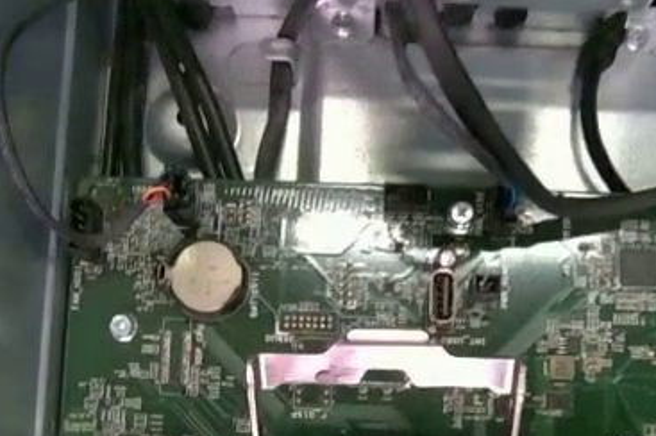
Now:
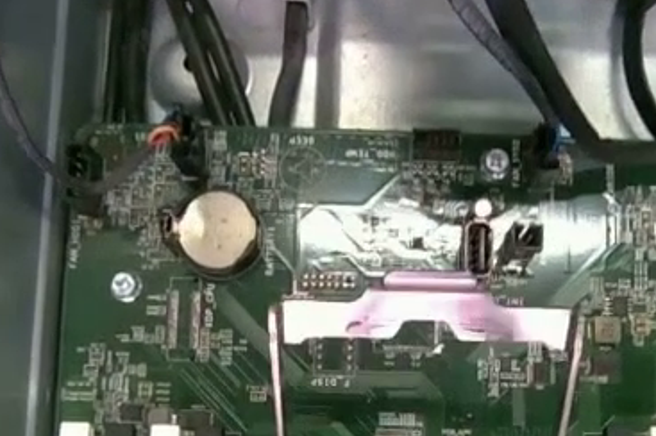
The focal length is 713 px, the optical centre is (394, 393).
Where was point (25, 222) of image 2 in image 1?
[31, 268]
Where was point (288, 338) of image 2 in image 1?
[265, 385]
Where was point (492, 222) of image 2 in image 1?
[456, 270]
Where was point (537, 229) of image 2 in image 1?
[496, 278]
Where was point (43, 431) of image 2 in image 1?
out of view
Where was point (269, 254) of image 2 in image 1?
[253, 298]
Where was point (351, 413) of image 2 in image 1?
out of view
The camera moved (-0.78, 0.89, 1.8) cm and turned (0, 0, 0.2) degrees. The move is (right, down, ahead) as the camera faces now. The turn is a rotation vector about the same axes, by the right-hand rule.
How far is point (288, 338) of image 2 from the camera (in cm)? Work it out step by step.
Same point in image 1: (265, 385)
Lens distortion: small
With the camera's turn undone = (265, 385) rotated by (0, 0, -0.2) degrees = (265, 385)
Shift in y = 385 − 338 = 47 px
Pixels from centre = 385 − 393 = -8 px
Depth = (focal length × move down − pixels from centre × move ahead) / shift = (713 × 0.89 − (-8) × 1.8) / 47 = (634.57 − (-14.4)) / 47 = 648.97 / 47 = 13.8 cm
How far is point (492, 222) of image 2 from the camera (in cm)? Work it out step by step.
Same point in image 1: (456, 270)
Lens distortion: small
With the camera's turn undone = (456, 270) rotated by (0, 0, -0.2) degrees = (456, 270)
Shift in y = 270 − 222 = 48 px
Pixels from centre = 270 − 393 = -123 px
Depth = (focal length × move down − pixels from centre × move ahead) / shift = (713 × 0.89 − (-123) × 1.8) / 48 = (634.57 − (-221.4)) / 48 = 855.97 / 48 = 17.8 cm
